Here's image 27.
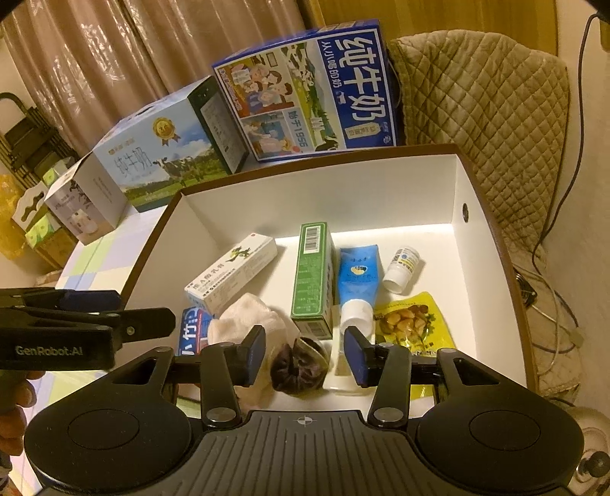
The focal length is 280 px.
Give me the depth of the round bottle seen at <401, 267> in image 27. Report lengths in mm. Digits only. 284
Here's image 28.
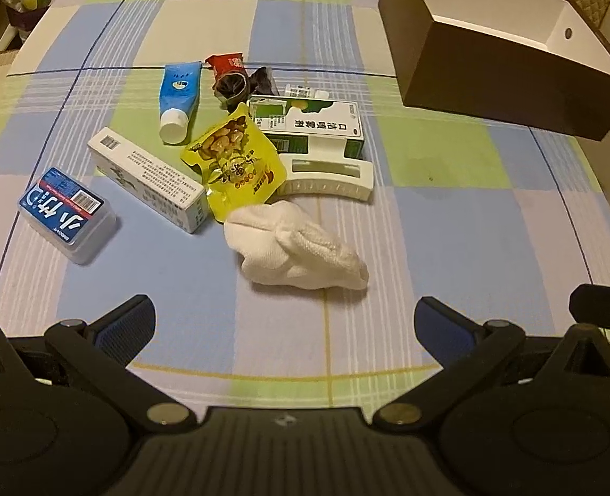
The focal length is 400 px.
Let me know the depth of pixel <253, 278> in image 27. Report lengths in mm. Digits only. 367
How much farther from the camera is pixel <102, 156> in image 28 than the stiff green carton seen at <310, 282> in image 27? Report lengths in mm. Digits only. 42
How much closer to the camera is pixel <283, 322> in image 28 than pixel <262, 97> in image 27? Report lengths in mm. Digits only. 119
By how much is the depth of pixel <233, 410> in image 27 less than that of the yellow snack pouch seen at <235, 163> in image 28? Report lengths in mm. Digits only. 272
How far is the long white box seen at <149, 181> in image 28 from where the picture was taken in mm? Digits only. 301
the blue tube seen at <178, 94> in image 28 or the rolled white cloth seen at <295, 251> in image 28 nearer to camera rolled white cloth
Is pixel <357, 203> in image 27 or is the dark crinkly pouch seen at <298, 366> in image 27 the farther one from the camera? pixel <357, 203> in image 27
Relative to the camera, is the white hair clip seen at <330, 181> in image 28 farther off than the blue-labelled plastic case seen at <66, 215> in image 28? Yes.
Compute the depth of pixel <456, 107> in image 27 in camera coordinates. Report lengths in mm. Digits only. 402
